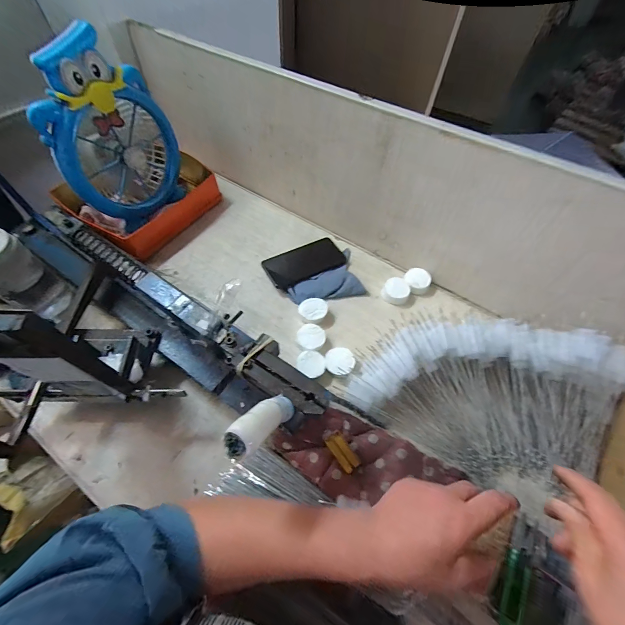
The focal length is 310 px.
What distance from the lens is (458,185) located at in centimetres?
45.6

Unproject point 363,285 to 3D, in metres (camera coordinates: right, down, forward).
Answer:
(0.099, -0.051, 0.588)

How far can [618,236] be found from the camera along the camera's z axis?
39.0 cm

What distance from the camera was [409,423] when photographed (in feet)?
1.485

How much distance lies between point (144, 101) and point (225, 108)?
5.86 inches

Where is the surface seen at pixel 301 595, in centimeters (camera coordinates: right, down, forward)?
(-1.3, 34.1, 36.8)

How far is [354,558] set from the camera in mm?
233

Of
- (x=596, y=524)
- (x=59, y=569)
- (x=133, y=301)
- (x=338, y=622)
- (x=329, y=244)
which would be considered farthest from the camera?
(x=329, y=244)

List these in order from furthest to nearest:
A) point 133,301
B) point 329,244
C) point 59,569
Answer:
1. point 329,244
2. point 133,301
3. point 59,569

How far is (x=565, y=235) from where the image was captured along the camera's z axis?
1.380 ft

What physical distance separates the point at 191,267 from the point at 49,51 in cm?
36.6

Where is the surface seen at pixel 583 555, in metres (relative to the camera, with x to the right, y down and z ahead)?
(0.202, 0.181, 0.227)

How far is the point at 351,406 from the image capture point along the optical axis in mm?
436

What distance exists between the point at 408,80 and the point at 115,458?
1.409m

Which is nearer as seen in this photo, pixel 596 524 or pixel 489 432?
pixel 596 524

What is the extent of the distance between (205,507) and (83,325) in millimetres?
369

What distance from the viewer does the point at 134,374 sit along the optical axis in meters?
0.405

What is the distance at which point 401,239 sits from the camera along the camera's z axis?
0.580 m

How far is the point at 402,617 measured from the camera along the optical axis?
13.71 inches

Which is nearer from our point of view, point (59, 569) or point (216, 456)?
point (59, 569)

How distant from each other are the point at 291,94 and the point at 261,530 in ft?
2.025

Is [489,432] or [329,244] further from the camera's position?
[329,244]

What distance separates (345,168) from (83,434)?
1.987 feet
